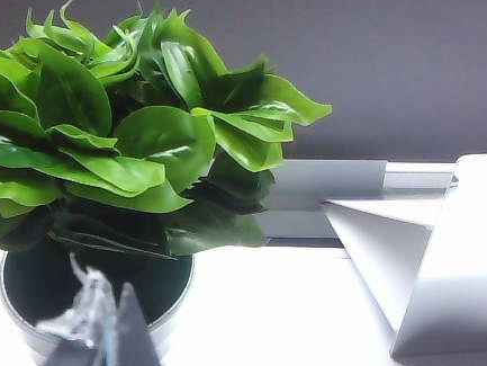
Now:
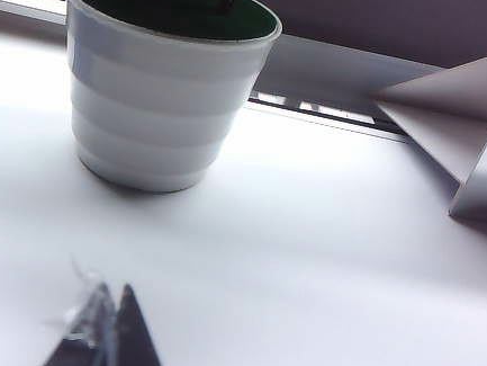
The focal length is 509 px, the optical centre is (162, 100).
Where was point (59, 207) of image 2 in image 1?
out of view
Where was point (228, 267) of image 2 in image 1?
out of view
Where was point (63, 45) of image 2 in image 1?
hidden
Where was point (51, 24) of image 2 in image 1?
hidden
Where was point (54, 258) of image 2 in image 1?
out of view
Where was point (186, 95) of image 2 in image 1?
out of view
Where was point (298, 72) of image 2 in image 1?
hidden
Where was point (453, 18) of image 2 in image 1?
[382, 112]
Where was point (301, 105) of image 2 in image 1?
hidden
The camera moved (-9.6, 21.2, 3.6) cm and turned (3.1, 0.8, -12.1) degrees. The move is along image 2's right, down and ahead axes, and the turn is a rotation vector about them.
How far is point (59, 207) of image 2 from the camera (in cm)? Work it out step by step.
Same point in image 1: out of view, so can't triangulate
Estimated depth ≈ 35.7 cm
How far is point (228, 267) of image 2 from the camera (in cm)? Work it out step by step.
Same point in image 1: out of view, so can't triangulate
Estimated depth ≈ 33.6 cm
